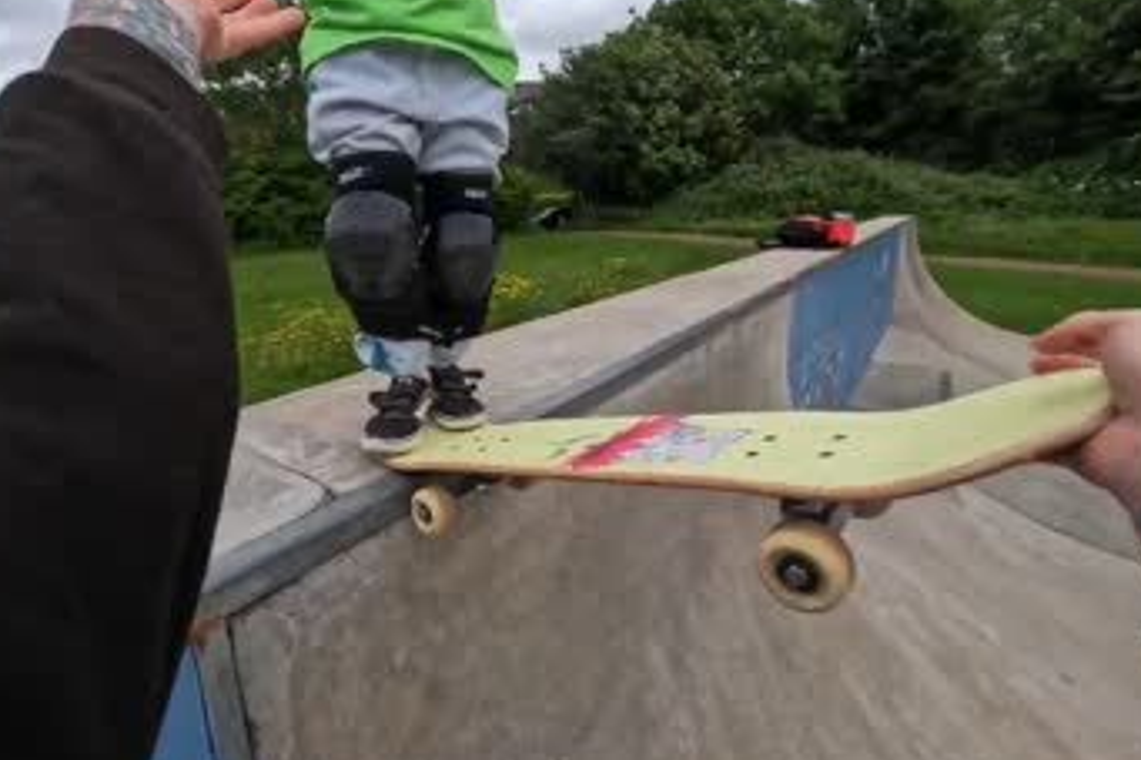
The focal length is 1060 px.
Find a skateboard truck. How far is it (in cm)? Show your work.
Location: (808, 557)
Opposite edges: (804, 611), (811, 500)
Size in pixels = sqrt((811 - 804)**2 + (611 - 500)**2) = 111 px
True size ~ 9.5 cm
Depth = focal length * true size / size in pixels = 1060 * 9.5 / 111 = 90.7 cm
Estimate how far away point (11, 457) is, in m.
0.492
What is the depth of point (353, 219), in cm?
129.0
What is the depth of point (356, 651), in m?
1.109
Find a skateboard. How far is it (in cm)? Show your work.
Location: (774, 463)
Opposite edges: (386, 463), (1109, 416)
Size in pixels = sqrt((1109 - 386)**2 + (463 - 416)**2) = 725 px
True size ~ 64.4 cm
Depth = focal length * true size / size in pixels = 1060 * 64.4 / 725 = 94.2 cm
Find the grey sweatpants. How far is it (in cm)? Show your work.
Location: (416, 128)
Opposite edges: (399, 41), (416, 373)
Size in pixels = sqrt((416 - 399)**2 + (373 - 41)**2) = 332 px
True size ~ 42.4 cm
Depth = focal length * true size / size in pixels = 1060 * 42.4 / 332 = 135.4 cm
